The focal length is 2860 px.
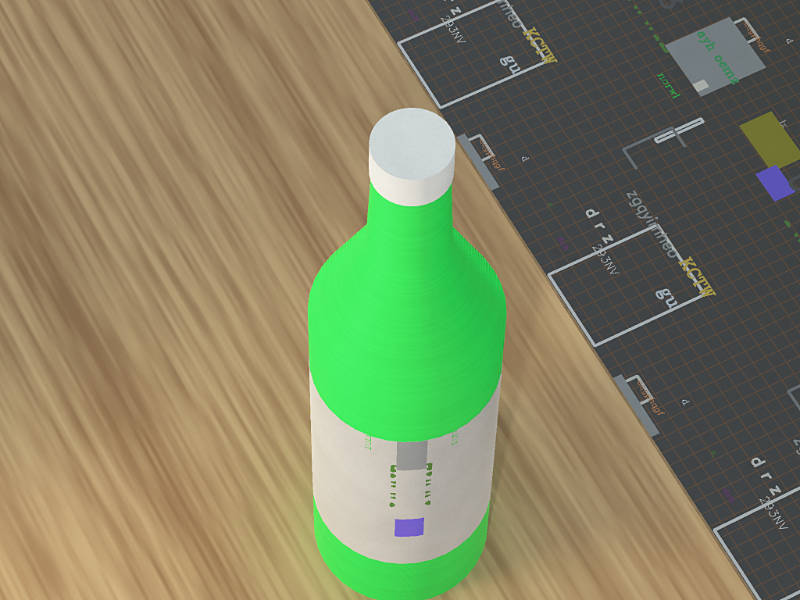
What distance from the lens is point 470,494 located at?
116.9cm

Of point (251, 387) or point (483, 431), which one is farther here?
point (251, 387)

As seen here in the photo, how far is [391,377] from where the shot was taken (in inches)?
42.03

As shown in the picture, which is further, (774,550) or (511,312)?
(774,550)

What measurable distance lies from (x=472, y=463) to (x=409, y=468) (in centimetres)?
3.3

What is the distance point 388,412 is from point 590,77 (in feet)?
4.17

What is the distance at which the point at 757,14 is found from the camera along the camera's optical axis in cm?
235.9

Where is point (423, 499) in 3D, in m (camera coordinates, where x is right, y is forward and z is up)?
(0.010, 1.149, -0.080)

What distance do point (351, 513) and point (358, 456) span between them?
0.05 metres

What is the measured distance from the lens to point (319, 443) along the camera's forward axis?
1.15m

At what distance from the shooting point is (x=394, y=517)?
1.16 m

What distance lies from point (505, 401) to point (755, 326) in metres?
0.95

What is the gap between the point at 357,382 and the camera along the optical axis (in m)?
1.07

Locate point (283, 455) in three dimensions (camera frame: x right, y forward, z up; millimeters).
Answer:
(-51, 1269, -69)

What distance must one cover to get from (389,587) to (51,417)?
17.5 centimetres

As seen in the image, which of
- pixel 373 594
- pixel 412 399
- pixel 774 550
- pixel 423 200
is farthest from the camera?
pixel 774 550

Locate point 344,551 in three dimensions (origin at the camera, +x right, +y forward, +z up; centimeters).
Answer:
(-2.4, 121.0, -10.6)

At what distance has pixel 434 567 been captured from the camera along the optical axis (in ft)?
3.96

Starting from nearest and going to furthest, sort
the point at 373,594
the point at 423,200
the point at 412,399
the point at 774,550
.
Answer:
the point at 423,200 → the point at 412,399 → the point at 373,594 → the point at 774,550

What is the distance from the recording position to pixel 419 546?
1186 mm

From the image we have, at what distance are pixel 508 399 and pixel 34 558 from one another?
22.2 cm

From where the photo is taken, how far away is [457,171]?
4.414 ft

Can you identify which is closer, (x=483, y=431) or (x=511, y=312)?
(x=483, y=431)
